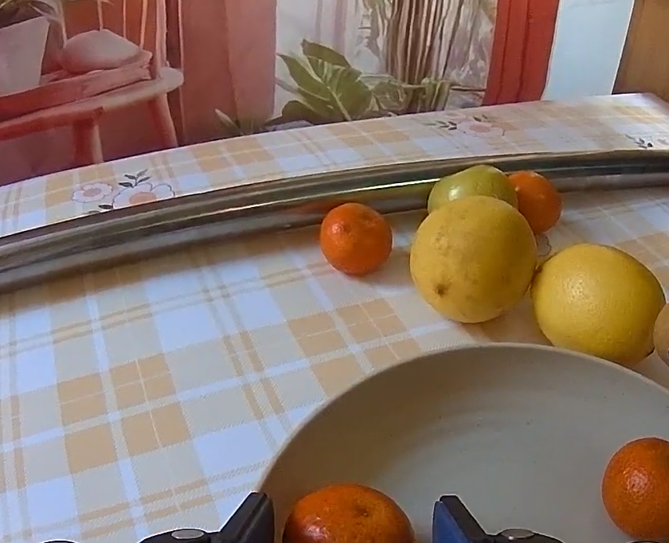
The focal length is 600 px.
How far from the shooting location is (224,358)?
0.247 m

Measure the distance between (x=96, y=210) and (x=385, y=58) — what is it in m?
0.488

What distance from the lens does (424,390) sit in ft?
0.691

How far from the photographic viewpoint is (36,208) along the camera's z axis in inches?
13.72

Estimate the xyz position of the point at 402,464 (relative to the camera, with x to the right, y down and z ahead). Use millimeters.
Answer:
(24, 67, 199)

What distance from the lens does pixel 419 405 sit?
0.685 ft

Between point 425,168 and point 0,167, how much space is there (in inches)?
21.62

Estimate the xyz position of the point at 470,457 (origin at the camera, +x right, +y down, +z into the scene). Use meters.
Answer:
(0.049, 0.066, 0.203)

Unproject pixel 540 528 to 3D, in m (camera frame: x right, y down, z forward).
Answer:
(0.071, 0.086, 0.181)

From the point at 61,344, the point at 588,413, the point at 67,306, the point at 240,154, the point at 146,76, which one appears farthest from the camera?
the point at 146,76

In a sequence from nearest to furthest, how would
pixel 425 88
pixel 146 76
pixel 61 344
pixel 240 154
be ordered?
pixel 61 344
pixel 240 154
pixel 146 76
pixel 425 88

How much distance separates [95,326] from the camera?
260 millimetres

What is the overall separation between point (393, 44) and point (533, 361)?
1.931ft

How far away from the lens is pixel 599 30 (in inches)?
44.10

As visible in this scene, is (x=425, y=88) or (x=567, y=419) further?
(x=425, y=88)

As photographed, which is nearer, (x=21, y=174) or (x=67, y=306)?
(x=67, y=306)

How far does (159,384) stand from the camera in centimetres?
23.4

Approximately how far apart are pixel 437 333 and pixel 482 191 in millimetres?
80

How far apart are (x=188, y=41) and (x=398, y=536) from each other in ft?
2.060

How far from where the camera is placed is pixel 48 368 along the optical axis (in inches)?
9.34

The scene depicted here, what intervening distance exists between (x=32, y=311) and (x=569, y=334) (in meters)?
0.247

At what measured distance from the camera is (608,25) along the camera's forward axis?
110.7 centimetres

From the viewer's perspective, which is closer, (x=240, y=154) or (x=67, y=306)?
(x=67, y=306)
